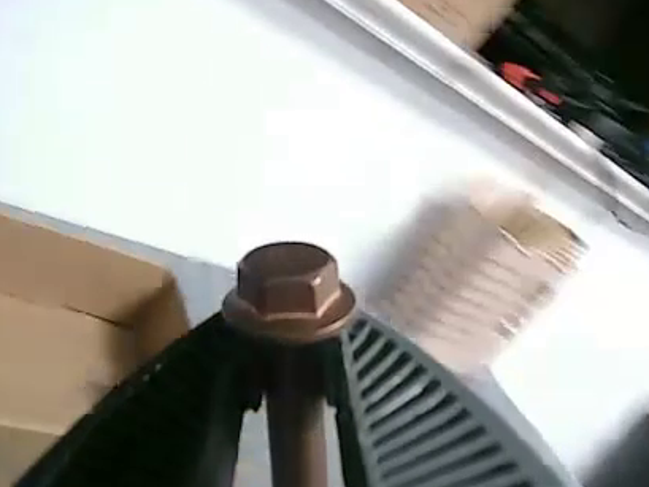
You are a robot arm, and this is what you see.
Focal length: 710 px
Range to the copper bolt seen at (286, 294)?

The copper bolt seen at (286, 294) is at a depth of 11.6 cm.

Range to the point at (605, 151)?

The point at (605, 151) is at a depth of 93.1 cm.

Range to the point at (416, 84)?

The point at (416, 84) is at a depth of 67.0 cm.

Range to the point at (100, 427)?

The point at (100, 427) is at a depth of 9.9 cm.

